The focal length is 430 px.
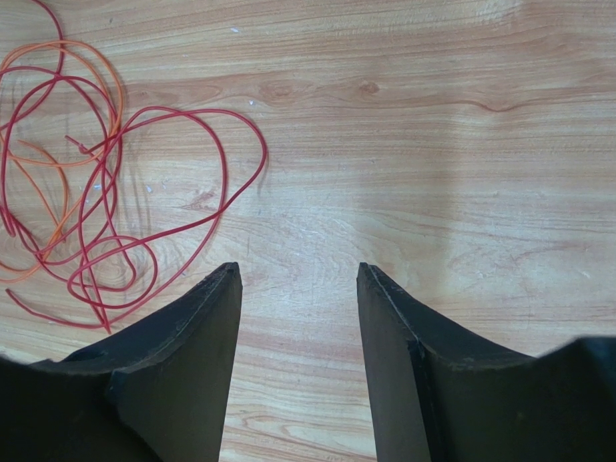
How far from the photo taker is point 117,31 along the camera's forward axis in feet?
0.829

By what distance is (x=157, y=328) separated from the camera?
0.089m

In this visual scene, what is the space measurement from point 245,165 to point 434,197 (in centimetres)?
10.1

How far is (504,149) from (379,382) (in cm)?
13.6

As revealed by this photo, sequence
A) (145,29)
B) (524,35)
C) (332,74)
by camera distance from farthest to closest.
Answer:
(145,29) > (332,74) > (524,35)

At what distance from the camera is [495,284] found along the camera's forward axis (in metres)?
0.204

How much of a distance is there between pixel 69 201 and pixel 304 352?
18.1 cm

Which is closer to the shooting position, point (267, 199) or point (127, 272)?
point (267, 199)

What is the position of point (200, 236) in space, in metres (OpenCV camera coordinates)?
(-0.063, 0.003, 0.249)

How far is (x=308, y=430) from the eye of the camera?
0.240 meters

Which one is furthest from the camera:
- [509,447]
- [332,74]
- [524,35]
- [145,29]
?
[145,29]

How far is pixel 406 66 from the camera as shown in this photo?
20.6 cm

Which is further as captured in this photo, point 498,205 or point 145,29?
point 145,29

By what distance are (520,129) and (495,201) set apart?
0.034 metres

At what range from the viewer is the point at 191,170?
24.7 cm

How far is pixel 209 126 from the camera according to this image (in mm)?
240

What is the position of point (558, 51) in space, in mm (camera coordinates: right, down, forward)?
(109, -78, 187)

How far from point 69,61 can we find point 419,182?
22.9 centimetres

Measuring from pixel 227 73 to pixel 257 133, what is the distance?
1.50 inches

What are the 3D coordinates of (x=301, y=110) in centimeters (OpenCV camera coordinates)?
(-0.4, -6.3, 22.4)

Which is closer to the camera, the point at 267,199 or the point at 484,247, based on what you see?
the point at 484,247

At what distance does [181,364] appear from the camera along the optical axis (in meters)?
0.079

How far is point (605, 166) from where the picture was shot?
18.6 centimetres
